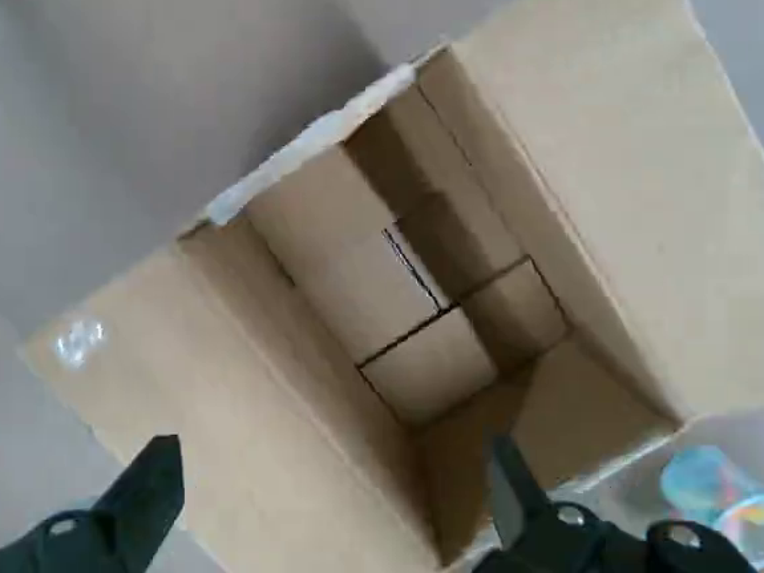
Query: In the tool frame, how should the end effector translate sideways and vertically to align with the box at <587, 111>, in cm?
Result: right by 14.5 cm and up by 12.5 cm
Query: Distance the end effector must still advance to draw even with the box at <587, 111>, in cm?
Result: roughly 17.9 cm
